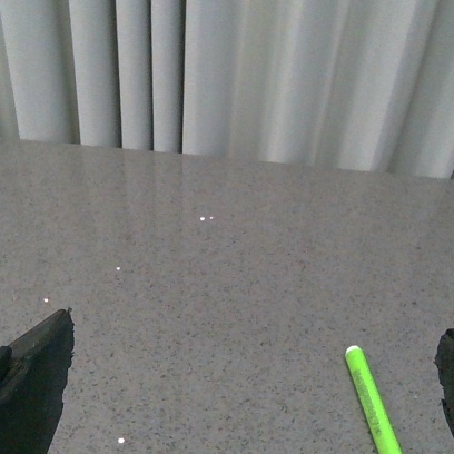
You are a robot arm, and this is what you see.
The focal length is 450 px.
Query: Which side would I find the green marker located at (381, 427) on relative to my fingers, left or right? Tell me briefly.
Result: Right for the green marker located at (381, 427).
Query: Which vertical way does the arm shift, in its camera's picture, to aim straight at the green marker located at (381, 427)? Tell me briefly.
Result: Down in the wrist-cam view.
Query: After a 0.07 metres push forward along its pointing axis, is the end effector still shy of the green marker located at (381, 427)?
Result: yes
